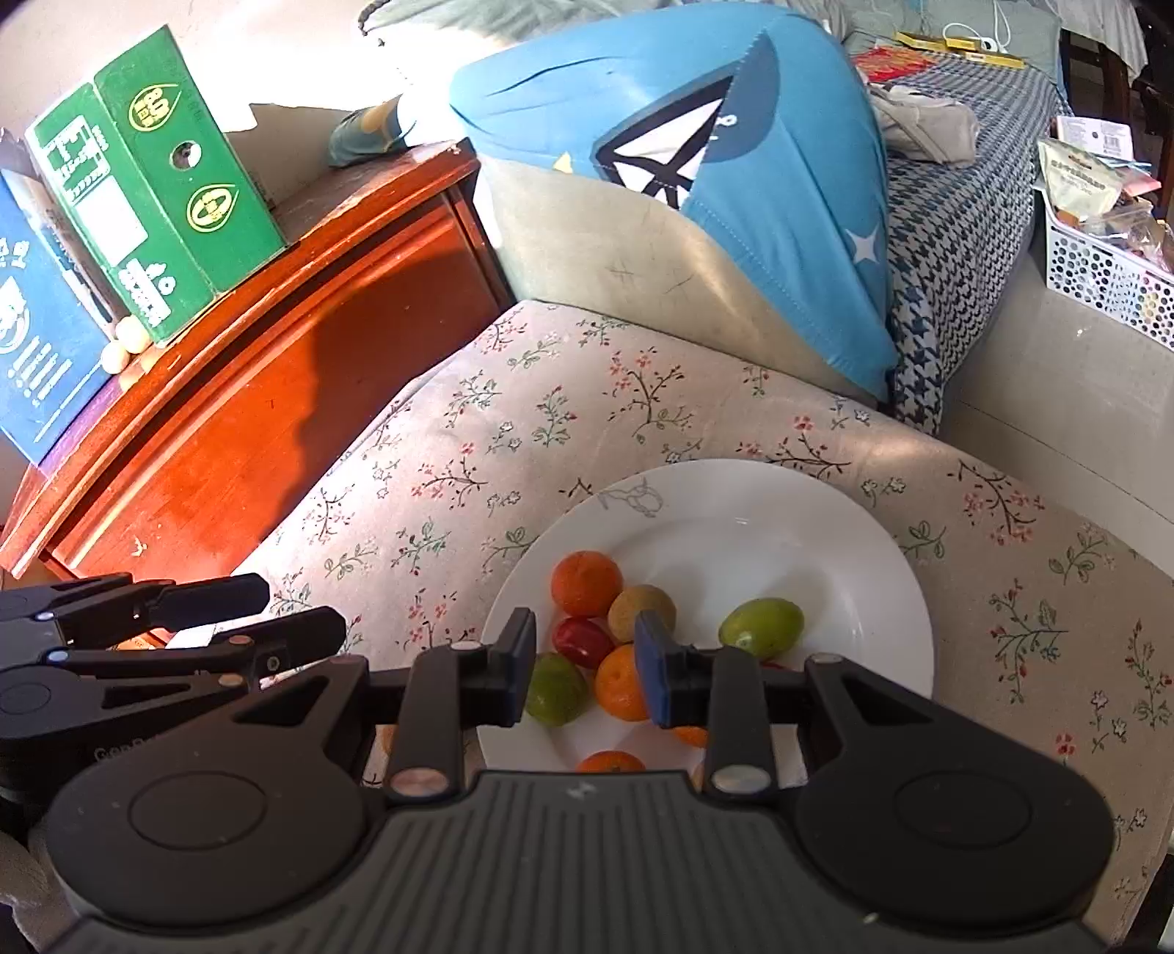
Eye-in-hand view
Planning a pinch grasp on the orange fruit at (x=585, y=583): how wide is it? About 33 mm
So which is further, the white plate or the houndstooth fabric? The houndstooth fabric
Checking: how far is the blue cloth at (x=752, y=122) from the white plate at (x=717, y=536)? About 198 mm
